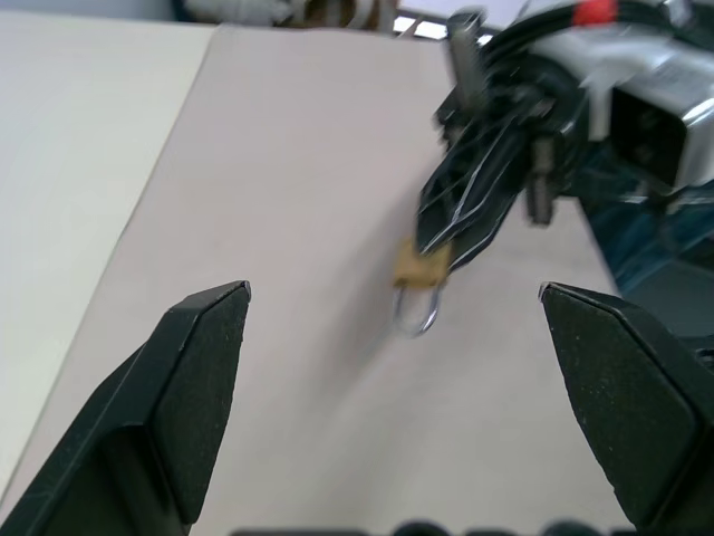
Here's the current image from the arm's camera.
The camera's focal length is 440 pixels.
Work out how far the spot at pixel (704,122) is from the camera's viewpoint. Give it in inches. Approx. 6.3 in.
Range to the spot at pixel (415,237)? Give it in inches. Approx. 6.2 in.
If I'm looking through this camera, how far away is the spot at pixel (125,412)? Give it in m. Approx. 0.059 m.
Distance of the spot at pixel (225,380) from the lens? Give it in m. Approx. 0.087 m.
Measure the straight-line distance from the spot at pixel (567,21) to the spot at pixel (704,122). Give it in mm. Approx. 65 mm.
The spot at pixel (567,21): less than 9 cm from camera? No.
